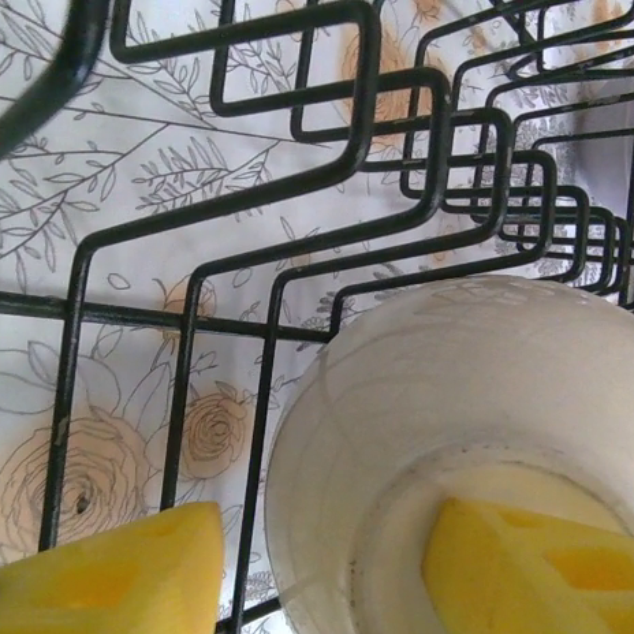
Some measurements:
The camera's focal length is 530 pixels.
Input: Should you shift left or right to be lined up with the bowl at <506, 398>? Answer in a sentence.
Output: In the photo, the bowl at <506, 398> is found to the right of the gripper.
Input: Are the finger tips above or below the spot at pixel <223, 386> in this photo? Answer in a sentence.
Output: In the photo, the finger tips are below the spot at pixel <223, 386>.
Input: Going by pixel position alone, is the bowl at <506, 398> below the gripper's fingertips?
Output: No.
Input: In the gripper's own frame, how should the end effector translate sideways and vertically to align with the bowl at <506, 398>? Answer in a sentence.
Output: To line the gripper up with the bowl at <506, 398> in its own frame, it should move 0.029 meters to the right and 0.020 meters up.
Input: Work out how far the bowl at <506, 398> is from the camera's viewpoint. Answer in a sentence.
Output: The depth at the bowl at <506, 398> is 0.093 meters.
